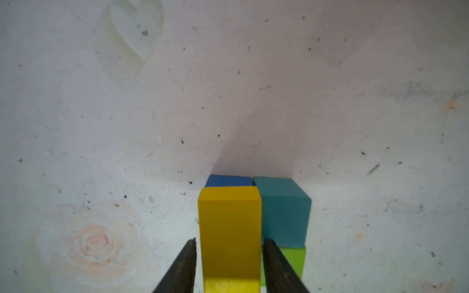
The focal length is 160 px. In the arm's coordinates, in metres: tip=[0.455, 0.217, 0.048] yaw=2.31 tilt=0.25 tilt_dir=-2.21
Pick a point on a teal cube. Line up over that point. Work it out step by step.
Teal cube: at (284, 207)
Where the gripper would land: (228, 248)
Offset right in the picture ≈ 0.030 m
Offset up in the picture ≈ 0.023 m
Picture right, in the arm's axes = (cos(yaw), sin(yaw)) = (cos(2.31), sin(2.31)) = (-0.674, 0.739)
Picture up, in the arm's axes = (-sin(yaw), cos(yaw)) = (-0.739, -0.674)
Move = offset right × picture right + offset up × picture up = 0.030 × (-0.674, 0.739) + 0.023 × (-0.739, -0.674) = (-0.037, 0.007) m
Target = tip + move = (0.455, 0.217) + (-0.037, 0.007) = (0.418, 0.224) m
Length of the move = √((-0.037)² + 0.007²) = 0.038 m
Lined up to begin with (within 0.02 m)? 0.038 ≥ 0.02, so no
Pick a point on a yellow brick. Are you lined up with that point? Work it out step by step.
Yellow brick: at (229, 228)
Where the gripper would land: (228, 248)
Offset right in the picture ≈ 0.000 m
Offset up in the picture ≈ 0.020 m
Picture right, in the arm's axes = (cos(yaw), sin(yaw)) = (cos(2.31), sin(2.31)) = (-0.674, 0.739)
Picture up, in the arm's axes = (-sin(yaw), cos(yaw)) = (-0.739, -0.674)
Move = offset right × picture right + offset up × picture up = 0.000 × (-0.674, 0.739) + 0.020 × (-0.739, -0.674) = (-0.015, -0.013) m
Target = tip + move = (0.455, 0.217) + (-0.015, -0.013) = (0.440, 0.204) m
Length of the move = √((-0.015)² + (-0.013)²) = 0.01985 m
Lined up (within 0.02 m)? 0.01985 < 0.02, so yes
